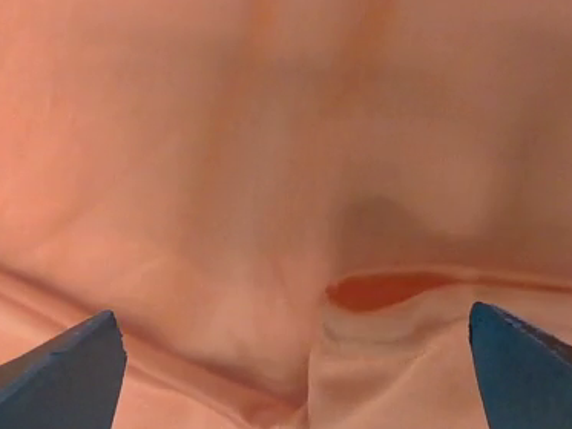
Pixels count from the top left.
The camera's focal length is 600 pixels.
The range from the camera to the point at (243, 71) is 16.4 cm.
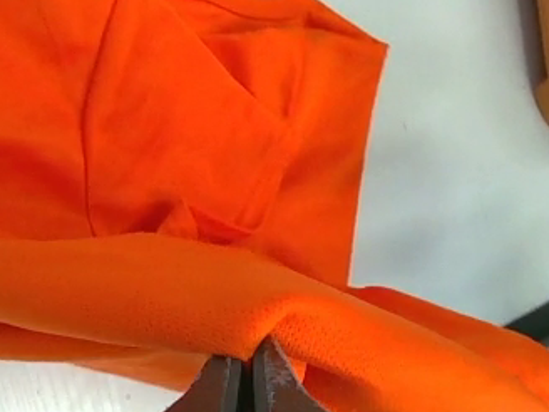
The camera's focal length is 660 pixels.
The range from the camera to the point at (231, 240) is 35.5 cm.
